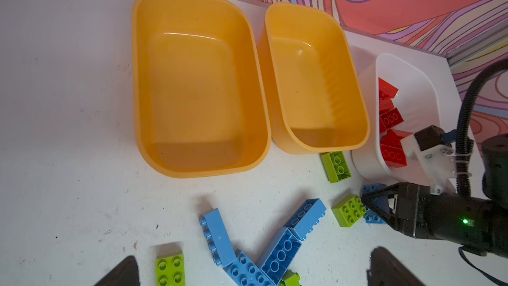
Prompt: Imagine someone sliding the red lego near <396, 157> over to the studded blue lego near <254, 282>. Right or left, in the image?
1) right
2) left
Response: 2

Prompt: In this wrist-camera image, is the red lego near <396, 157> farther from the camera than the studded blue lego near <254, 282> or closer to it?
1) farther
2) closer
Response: 1

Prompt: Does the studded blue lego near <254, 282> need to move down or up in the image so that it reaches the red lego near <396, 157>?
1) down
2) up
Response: 2

